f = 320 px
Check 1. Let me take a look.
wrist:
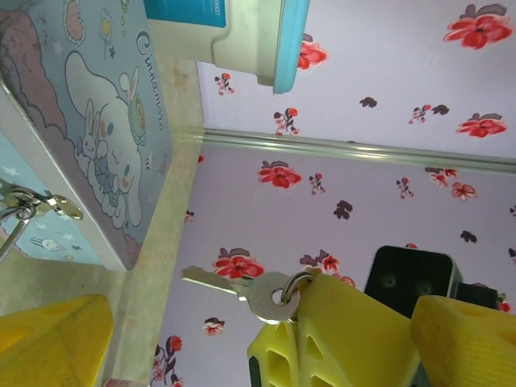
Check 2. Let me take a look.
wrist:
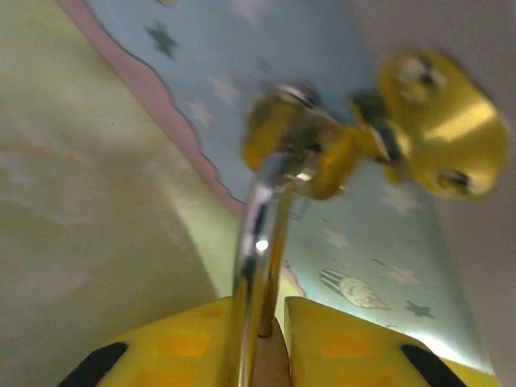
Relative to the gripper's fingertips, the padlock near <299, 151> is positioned 0.7 cm right, 5.1 cm up and 1.5 cm back.
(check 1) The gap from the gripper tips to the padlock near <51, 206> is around 12.8 cm.
